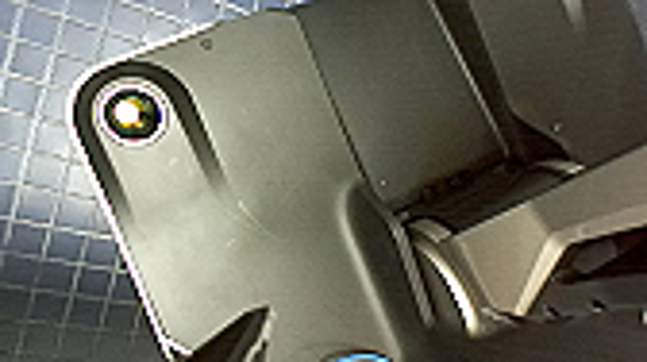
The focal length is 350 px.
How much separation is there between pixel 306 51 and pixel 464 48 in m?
0.203

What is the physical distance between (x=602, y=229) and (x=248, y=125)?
0.275 metres

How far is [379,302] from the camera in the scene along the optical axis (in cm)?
34.4

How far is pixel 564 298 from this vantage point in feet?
0.716

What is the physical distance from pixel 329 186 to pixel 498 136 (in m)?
0.237

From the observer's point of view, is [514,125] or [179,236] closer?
[179,236]

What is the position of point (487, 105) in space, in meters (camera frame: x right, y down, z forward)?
(0.206, -0.104, 0.420)

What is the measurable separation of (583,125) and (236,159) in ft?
1.392

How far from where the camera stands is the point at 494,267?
0.247 metres

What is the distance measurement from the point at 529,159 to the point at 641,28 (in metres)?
0.226

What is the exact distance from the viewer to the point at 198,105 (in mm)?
318

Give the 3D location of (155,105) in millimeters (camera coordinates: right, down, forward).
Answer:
(-146, -76, 308)

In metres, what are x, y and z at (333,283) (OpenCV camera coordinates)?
(0.014, 0.090, 0.335)

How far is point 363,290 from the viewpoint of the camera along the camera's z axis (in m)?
0.342

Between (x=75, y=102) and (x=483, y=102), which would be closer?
(x=75, y=102)

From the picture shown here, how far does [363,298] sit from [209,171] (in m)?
0.193

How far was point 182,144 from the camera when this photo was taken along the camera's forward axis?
0.314 m

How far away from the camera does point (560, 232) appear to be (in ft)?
0.670

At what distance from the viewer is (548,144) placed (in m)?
0.402

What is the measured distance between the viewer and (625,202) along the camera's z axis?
0.553 ft
